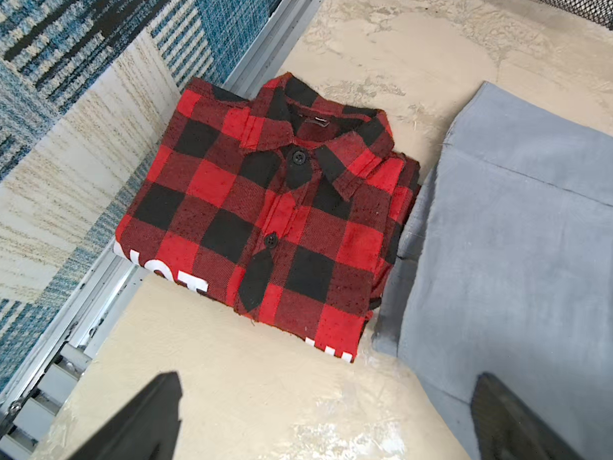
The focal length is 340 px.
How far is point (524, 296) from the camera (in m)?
0.330
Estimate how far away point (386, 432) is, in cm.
28.7
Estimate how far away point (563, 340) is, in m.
0.314
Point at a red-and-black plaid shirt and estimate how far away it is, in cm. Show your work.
Location: (268, 212)
Endpoints: (160, 144), (396, 250)
Apparent size = √((396 − 160)² + (250 − 144)²) = 259 px
Real size ≈ 25.8 cm
Depth = focal length × real size / apparent size = 340 × 25.8 / 259 = 33.9 cm
